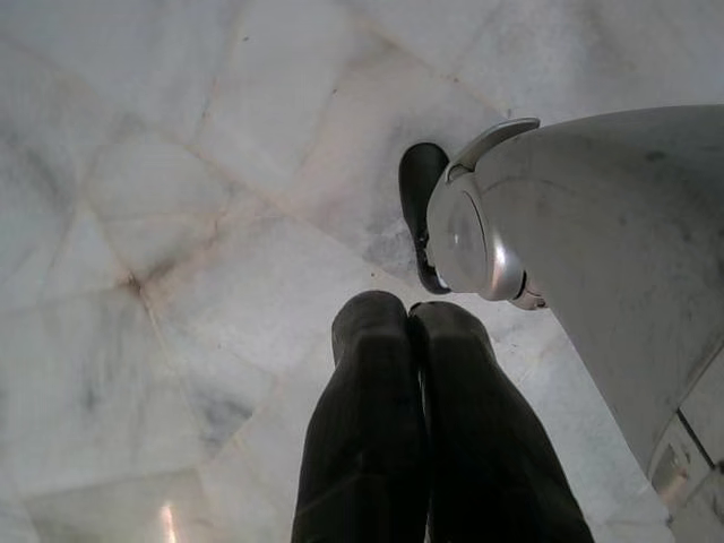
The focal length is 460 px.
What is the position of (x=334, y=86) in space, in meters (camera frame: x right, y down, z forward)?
(-0.040, -0.237, 0.581)

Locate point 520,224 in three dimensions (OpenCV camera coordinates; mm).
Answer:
(64, -20, 191)

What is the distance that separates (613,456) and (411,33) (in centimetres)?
63.9

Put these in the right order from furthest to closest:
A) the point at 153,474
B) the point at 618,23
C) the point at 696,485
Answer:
1. the point at 153,474
2. the point at 618,23
3. the point at 696,485

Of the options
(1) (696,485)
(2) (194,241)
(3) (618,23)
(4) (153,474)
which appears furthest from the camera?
(4) (153,474)

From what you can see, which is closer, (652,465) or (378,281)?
(652,465)

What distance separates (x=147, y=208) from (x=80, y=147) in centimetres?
12.2

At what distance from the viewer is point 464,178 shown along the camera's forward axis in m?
0.289

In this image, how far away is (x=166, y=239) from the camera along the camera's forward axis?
647 mm

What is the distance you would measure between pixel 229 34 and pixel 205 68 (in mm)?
53

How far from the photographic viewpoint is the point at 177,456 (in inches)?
28.55

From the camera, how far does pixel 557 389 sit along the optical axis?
0.638 metres

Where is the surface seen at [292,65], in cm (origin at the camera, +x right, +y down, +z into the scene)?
(-9.3, -26.4, 58.0)

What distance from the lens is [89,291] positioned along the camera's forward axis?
67.6 centimetres

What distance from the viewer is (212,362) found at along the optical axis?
2.238ft

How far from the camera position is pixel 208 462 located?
2.367 feet

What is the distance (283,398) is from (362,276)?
0.734 feet

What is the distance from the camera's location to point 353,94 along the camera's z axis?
0.581 meters

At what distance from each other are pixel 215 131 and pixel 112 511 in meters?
0.653

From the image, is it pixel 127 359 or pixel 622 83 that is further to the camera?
pixel 127 359

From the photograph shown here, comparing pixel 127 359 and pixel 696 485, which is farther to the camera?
pixel 127 359

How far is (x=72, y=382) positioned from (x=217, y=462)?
0.848 ft

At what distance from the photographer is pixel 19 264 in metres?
0.677
